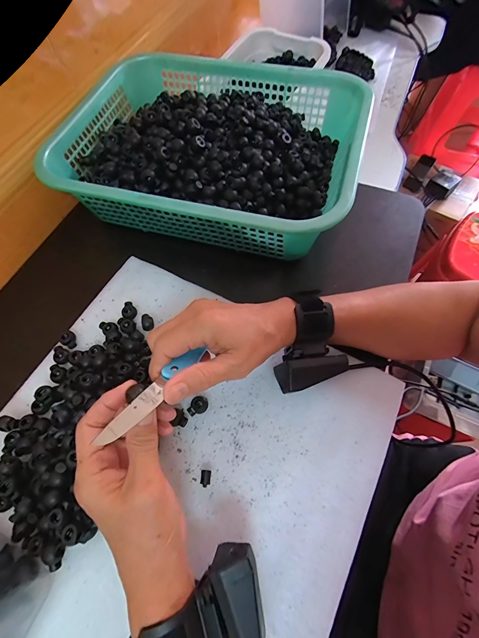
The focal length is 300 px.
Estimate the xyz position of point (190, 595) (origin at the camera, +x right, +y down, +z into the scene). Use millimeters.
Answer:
(-35, 199, 214)

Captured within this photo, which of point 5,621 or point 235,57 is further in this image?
point 235,57

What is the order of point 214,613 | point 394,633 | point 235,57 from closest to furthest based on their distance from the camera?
point 214,613 → point 394,633 → point 235,57

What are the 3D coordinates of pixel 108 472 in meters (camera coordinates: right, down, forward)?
(-0.094, 0.110, 0.212)

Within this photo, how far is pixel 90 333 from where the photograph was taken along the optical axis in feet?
1.185

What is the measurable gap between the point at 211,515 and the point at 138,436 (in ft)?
0.397

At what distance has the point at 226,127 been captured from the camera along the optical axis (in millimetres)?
399

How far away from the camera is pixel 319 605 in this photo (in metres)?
0.244

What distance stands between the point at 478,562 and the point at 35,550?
0.362 meters

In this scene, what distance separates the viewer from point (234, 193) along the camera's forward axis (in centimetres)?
35.2

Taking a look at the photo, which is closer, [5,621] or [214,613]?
[214,613]

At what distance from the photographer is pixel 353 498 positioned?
0.902 feet

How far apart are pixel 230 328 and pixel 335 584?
0.232 metres

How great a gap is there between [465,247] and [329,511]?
0.827 m

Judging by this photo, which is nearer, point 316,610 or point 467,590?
point 467,590

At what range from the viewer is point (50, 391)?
1.031 ft

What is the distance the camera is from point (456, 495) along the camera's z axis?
316 millimetres

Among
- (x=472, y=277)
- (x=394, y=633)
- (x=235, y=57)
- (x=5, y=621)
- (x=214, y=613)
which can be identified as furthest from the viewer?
(x=472, y=277)

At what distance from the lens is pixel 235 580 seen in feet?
0.694

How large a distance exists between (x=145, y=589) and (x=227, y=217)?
1.023 ft

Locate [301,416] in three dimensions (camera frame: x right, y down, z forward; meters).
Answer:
(0.064, 0.100, 0.306)

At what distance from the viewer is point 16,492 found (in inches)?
10.82

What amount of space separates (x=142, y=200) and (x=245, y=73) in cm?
30.0
